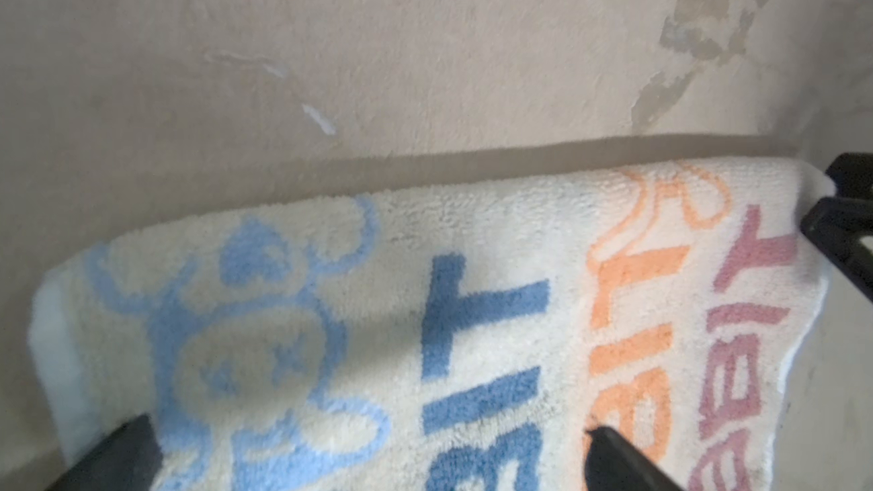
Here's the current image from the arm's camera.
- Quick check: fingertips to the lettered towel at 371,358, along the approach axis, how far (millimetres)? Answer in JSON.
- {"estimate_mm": 19}
